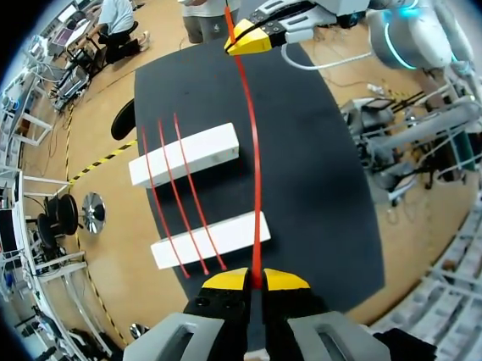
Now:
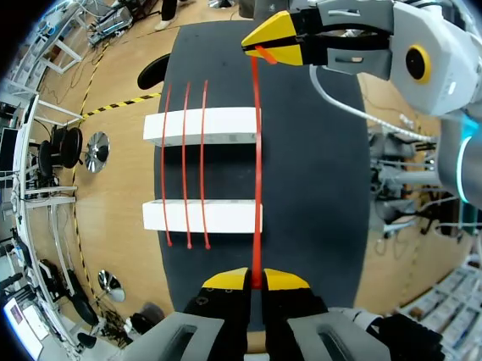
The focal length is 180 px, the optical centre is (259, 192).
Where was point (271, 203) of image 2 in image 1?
[271, 209]
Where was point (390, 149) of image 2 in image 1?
[369, 120]
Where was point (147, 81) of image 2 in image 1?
[121, 131]
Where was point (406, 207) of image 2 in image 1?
[402, 169]
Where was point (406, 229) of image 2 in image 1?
[410, 190]
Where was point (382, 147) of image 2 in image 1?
[360, 121]
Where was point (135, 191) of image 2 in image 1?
[140, 239]
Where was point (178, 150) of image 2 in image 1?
[168, 186]
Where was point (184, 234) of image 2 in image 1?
[198, 263]
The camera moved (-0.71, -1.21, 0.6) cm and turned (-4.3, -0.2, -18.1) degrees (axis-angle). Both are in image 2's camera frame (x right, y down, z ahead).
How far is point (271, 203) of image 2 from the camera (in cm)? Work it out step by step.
Match in image 1: (271, 209)
Lens distortion: small
Corrected for the turn = (271, 209) rotated by (4.3, 0.2, 18.1) degrees = (268, 199)
Shift in y = 199 − 203 = -4 px, too small to triangulate
Depth ≈ 50.1 cm
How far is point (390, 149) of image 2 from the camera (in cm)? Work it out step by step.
Match in image 1: (369, 120)
Lens distortion: too large to triangulate
Depth ≈ 101.9 cm
